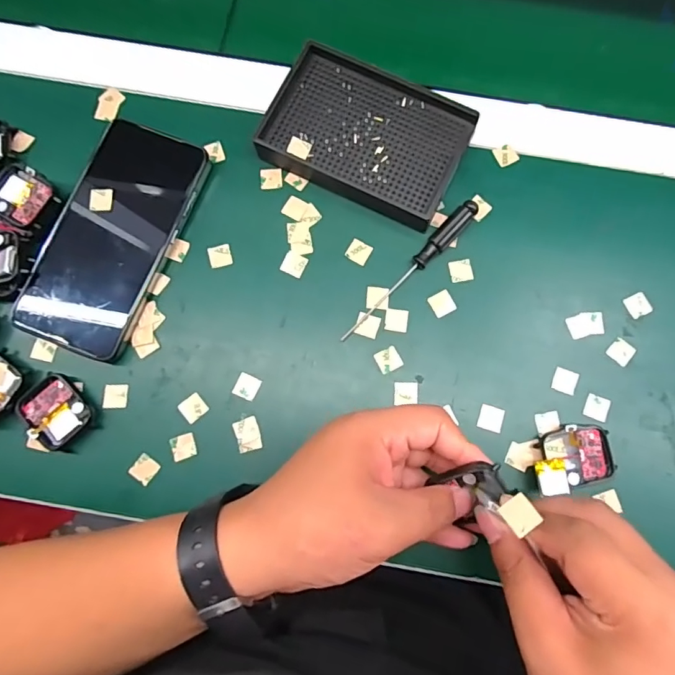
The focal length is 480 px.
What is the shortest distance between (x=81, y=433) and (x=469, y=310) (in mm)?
273

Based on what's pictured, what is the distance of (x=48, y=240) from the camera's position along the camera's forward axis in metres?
0.344

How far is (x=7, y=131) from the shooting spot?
367 millimetres

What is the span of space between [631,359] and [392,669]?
0.257m

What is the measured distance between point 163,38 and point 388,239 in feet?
2.682

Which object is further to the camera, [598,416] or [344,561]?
[598,416]

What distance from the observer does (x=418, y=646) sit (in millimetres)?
334

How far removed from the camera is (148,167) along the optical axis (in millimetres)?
344

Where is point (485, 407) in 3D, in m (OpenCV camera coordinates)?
(0.101, 0.047, 0.319)

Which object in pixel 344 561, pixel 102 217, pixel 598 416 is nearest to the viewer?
pixel 344 561

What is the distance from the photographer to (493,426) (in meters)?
0.316

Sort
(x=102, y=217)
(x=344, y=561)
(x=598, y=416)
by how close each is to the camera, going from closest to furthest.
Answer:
1. (x=344, y=561)
2. (x=598, y=416)
3. (x=102, y=217)

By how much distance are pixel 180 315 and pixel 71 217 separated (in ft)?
0.326

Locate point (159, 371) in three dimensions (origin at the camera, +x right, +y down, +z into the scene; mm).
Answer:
(-120, 23, 337)

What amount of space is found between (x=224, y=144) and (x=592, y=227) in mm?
278

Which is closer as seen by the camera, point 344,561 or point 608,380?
point 344,561

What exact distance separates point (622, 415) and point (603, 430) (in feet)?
0.068

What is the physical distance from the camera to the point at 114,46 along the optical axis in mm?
430

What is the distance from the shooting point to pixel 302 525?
22.1 cm

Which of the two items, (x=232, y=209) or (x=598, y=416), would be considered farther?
(x=232, y=209)

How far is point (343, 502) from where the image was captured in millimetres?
224

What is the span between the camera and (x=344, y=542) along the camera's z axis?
220 millimetres

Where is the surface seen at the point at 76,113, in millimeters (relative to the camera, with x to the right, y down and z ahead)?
(-192, -166, 368)
